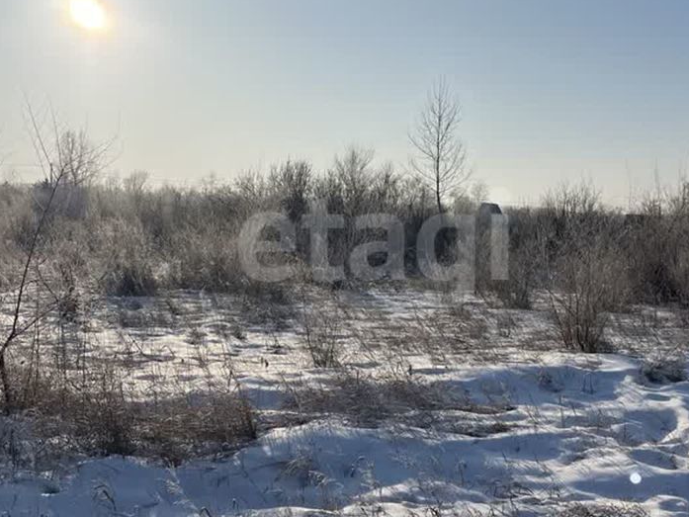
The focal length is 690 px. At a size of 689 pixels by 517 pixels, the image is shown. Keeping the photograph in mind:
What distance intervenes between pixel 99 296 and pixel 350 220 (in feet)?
30.4

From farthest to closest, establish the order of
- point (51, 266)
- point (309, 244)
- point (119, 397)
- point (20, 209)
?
point (20, 209) > point (309, 244) > point (51, 266) > point (119, 397)

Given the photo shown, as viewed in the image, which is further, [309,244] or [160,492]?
[309,244]

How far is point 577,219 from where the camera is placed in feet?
29.8

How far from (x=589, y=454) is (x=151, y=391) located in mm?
3134

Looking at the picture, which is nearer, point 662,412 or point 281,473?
point 281,473

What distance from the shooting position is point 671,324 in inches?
345

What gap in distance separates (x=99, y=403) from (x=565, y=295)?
16.5ft

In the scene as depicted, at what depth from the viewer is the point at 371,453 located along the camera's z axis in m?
4.27

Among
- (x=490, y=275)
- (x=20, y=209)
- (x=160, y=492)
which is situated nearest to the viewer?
(x=160, y=492)

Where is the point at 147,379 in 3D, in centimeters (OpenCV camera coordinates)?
(-161, 99, 575)

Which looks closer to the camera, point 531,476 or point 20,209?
point 531,476

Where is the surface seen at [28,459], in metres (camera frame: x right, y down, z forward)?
(-1.82, 1.15, 4.07)

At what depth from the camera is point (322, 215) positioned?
1761cm

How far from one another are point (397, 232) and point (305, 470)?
600 inches

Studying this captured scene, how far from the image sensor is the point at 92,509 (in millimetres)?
3549

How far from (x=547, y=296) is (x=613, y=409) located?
5.21 meters

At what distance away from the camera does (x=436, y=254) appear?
725 inches

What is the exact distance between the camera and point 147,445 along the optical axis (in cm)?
432

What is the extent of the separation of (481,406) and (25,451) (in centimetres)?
314

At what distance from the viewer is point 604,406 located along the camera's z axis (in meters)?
5.24

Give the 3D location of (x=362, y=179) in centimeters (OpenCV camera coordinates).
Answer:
(57, -251, 2185)

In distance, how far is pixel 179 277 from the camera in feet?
40.6
